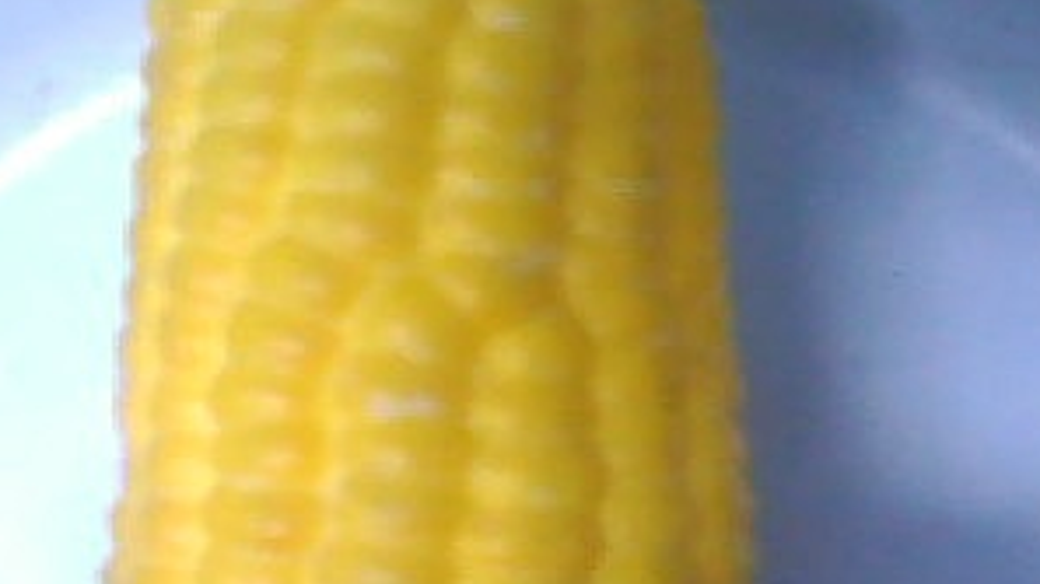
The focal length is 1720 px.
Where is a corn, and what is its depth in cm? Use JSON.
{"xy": [428, 578], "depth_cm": 9.9}
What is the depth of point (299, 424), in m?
0.102
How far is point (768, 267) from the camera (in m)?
0.154
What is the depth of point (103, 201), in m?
0.161
